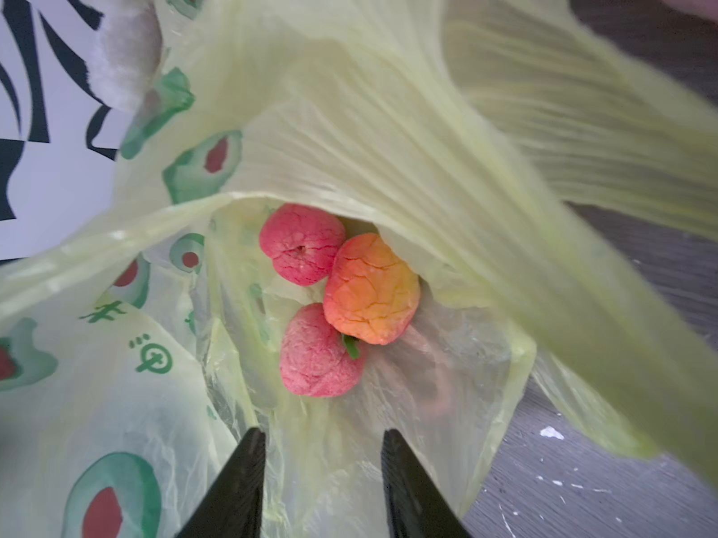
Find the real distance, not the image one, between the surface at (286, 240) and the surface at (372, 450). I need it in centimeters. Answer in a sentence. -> The real-world distance between the surface at (286, 240) and the surface at (372, 450) is approximately 15.3 cm.
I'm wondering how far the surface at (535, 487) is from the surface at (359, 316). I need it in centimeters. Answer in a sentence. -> The direct distance between the surface at (359, 316) and the surface at (535, 487) works out to 14.6 cm.
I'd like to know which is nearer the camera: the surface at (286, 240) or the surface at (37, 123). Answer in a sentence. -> Between the surface at (286, 240) and the surface at (37, 123), the one more in the foreground is the surface at (286, 240).
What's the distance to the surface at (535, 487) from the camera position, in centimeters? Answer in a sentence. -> The distance between the camera and the surface at (535, 487) comes out to 19.3 cm.
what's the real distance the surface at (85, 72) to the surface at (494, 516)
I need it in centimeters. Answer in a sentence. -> The surface at (85, 72) and the surface at (494, 516) sit about 70.8 cm from each other.
